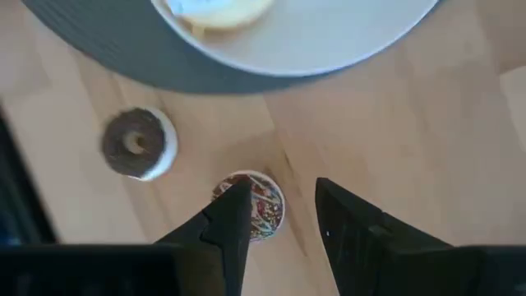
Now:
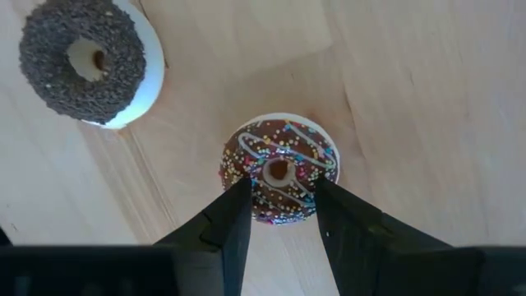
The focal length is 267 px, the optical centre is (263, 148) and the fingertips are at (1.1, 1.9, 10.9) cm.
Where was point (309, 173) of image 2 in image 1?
[263, 207]
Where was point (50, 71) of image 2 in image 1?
[115, 149]
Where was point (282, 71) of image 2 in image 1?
[245, 144]
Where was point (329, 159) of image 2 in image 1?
[274, 197]
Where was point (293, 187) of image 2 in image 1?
[255, 217]
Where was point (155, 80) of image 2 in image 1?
[171, 151]
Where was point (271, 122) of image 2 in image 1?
[239, 175]
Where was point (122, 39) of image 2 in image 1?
[155, 132]
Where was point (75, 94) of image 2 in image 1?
[127, 161]
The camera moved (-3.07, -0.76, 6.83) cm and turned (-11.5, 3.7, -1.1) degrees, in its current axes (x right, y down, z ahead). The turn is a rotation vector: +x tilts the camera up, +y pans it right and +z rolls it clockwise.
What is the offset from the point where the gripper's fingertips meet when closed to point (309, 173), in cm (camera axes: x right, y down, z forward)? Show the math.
In image 1: (263, 207)
Lens distortion: small
With the camera's turn undone = (263, 207) rotated by (11.5, -3.7, 1.1) degrees = (245, 152)
Parallax in x = 245 − 309 = -64 px
Pixels from centre = 245 − 263 = -18 px
Depth = (focal length × move right − pixels from centre × move ahead) / parallax = (267 × (-3.07) − (-18) × 6.83) / (-64) = (-819.69 − (-122.94)) / (-64) = -696.75 / (-64) = 10.9 cm
Right of the camera = (x − centre x) × depth / focal length = (309 − 263) × 10.9 / 267 = 1.9 cm
Down from the camera = (y − centre y) × depth / focal length = (173 − 148) × 10.9 / 267 = 1.0 cm
From the fingertips = (right, down, depth) − fingertips = (1.9, 1.0, 10.9) − (1.1, 1.9, 10.9) = (0.8, -0.9, 0.0) cm
Would closing now pinch that exact spot? yes
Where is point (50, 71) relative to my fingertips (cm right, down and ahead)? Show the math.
In image 1: (115, 149)
Lens distortion: small
With the camera's turn undone = (115, 149) rotated by (11.5, -3.7, 1.1) degrees = (89, 90)
Parallax in x = 89 − 50 = 39 px
Pixels from centre = 89 − 263 = -174 px
Depth = (focal length × move right − pixels from centre × move ahead) / parallax = (267 × (-3.07) − (-174) × 6.83) / 39 = (-819.69 − (-1188.42)) / 39 = 368.73 / 39 = 9.5 cm
Right of the camera = (x − centre x) × depth / focal length = (50 − 263) × 9.5 / 267 = -7.6 cm
Down from the camera = (y − centre y) × depth / focal length = (71 − 148) × 9.5 / 267 = -2.7 cm
From the fingertips = (right, down, depth) − fingertips = (-7.6, -2.7, 9.5) − (1.1, 1.9, 10.9) = (-8.7, -4.6, -1.4) cm
Would closing now pinch that exact spot? no
